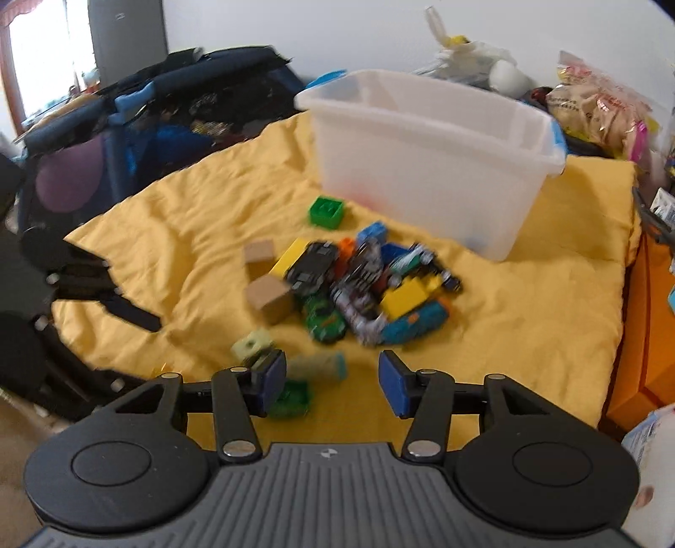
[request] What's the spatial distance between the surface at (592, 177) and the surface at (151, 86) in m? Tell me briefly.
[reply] 0.80 metres or so.
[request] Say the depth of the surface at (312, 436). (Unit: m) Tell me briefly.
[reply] Maybe 0.21 metres.
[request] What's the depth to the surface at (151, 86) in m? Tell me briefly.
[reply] Roughly 0.45 metres from the viewpoint.
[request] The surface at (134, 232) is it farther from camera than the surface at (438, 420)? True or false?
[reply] True.
